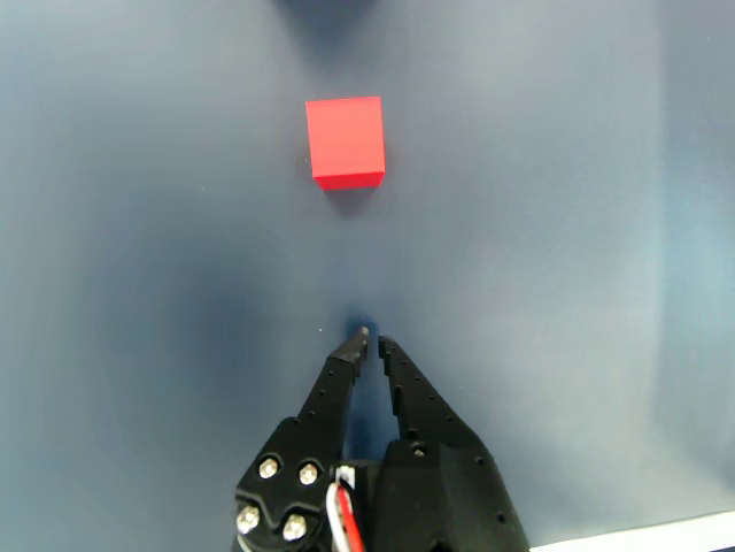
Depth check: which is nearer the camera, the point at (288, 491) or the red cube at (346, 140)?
The point at (288, 491).
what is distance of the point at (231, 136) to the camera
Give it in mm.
154mm.
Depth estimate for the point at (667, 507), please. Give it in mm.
159mm.
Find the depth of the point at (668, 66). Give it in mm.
154mm.
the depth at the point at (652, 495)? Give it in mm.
159mm.
